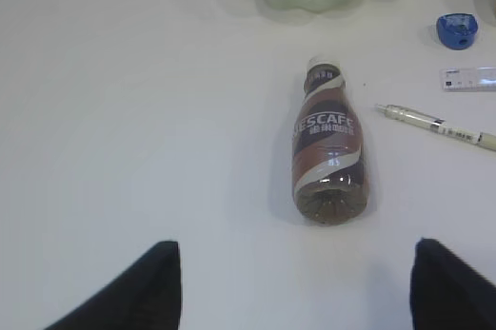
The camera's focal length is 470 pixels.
Input: If someone viewed this photo upside down, would the coffee bottle seen at x=329, y=170 look lower than the white cap seen at x=321, y=58 to them?
(A) no
(B) yes
Output: A
Input: If the photo were read like a map with north at the top, which of the coffee bottle seen at x=329, y=170 or the white cap seen at x=321, y=58 would be further south?
(A) the coffee bottle
(B) the white cap
Output: A
Input: The coffee bottle seen at x=329, y=170 gets reached by a sideways scan starting at the image centre if the scan goes which way, left or right?
(A) left
(B) right
Output: B
